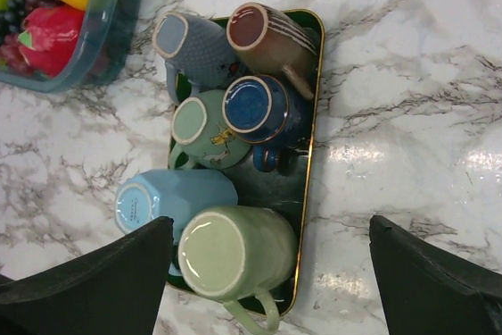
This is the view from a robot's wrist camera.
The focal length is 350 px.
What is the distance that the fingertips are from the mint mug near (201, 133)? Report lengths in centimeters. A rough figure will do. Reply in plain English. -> Measured from the fingertips, the mint mug near (201, 133) is 22 centimeters away.
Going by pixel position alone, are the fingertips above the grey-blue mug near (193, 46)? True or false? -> False.
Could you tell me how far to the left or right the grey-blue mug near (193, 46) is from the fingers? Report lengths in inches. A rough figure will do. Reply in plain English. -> The lateral move that lines the hand up with the grey-blue mug near (193, 46) is 3 inches to the left.
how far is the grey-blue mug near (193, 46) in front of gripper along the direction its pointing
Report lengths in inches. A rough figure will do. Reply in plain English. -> The forward offset of the grey-blue mug near (193, 46) from the gripper's fingertips along the gripper's pointing direction is 9 inches.
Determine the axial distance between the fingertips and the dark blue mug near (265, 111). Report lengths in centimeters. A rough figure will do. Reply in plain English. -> Ignoring sideways offset, the dark blue mug near (265, 111) is ahead of the fingertips along the tool axis by 15 centimeters.
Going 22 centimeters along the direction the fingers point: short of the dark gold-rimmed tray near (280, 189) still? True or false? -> False.
